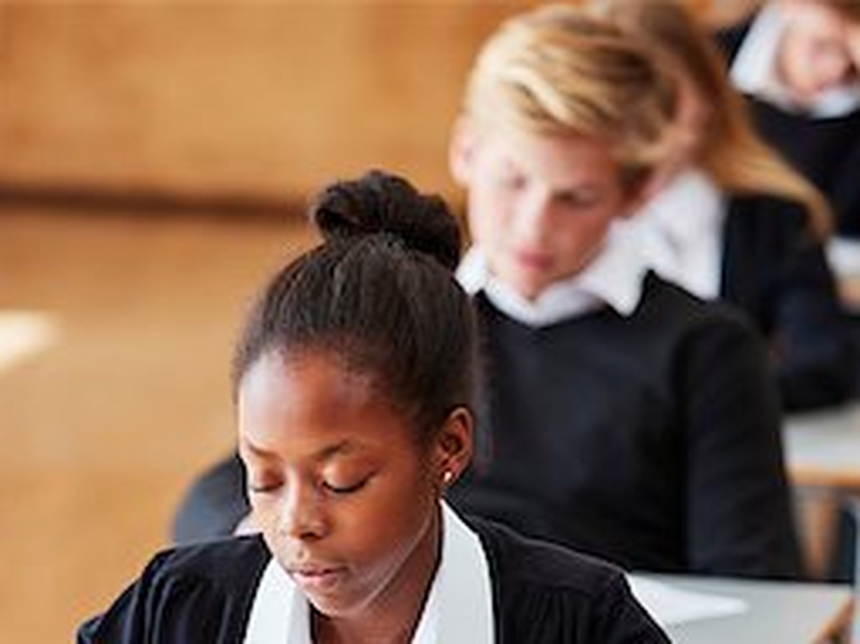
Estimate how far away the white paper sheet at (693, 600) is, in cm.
400.1
